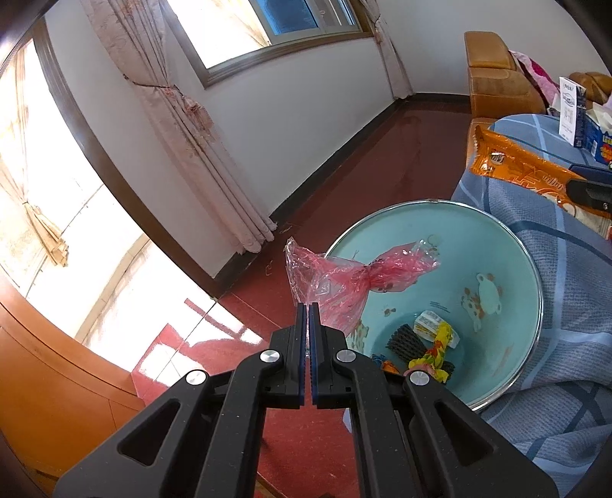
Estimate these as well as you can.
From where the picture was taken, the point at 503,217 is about 7.3 inches away.
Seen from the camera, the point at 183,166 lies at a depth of 30.4 inches.
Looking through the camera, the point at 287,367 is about 3.0 inches away.
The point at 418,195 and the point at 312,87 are 36.1 inches apart.
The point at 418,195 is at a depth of 44.9 inches.
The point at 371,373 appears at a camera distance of 2.6 inches.
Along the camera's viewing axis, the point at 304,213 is 54.1 inches out.
